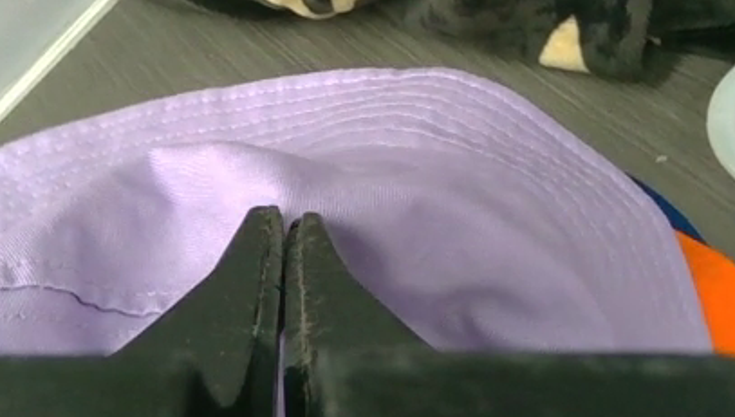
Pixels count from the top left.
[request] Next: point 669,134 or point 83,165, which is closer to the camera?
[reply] Point 83,165
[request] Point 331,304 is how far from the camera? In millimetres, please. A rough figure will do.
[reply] 97 mm
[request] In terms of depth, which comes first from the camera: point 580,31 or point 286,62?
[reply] Point 580,31
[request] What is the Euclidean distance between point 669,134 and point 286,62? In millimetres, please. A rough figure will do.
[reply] 279 mm
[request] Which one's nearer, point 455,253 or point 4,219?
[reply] Point 455,253
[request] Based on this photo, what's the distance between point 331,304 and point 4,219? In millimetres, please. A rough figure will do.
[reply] 170 mm
